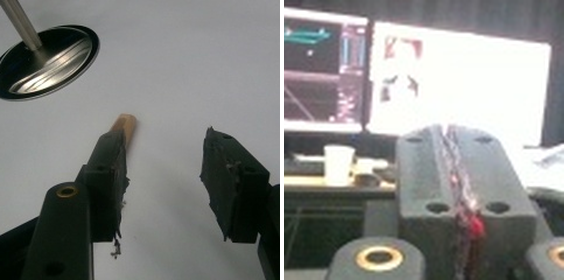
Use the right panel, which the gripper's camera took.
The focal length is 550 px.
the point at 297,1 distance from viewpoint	189 centimetres
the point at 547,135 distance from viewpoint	240 centimetres
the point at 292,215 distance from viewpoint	180 centimetres
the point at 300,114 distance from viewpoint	153 centimetres
